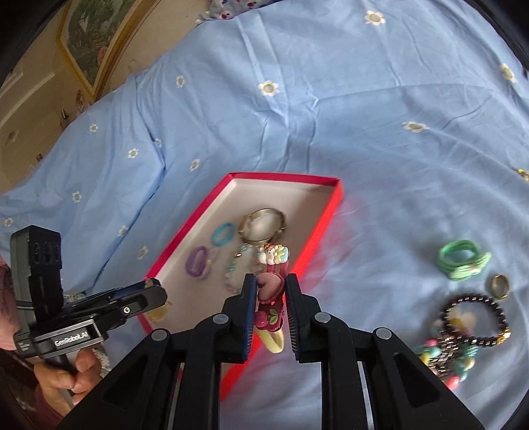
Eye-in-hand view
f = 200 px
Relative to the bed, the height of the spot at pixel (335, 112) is 3 centimetres.
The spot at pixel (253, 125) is 5 centimetres above the bed.
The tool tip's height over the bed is 7 centimetres.
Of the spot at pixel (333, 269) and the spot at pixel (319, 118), the spot at pixel (333, 269) is lower.
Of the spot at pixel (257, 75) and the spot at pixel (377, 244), the spot at pixel (377, 244) is lower.
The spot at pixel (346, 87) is 7 centimetres above the bed.
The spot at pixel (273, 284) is 8 centimetres above the bed.
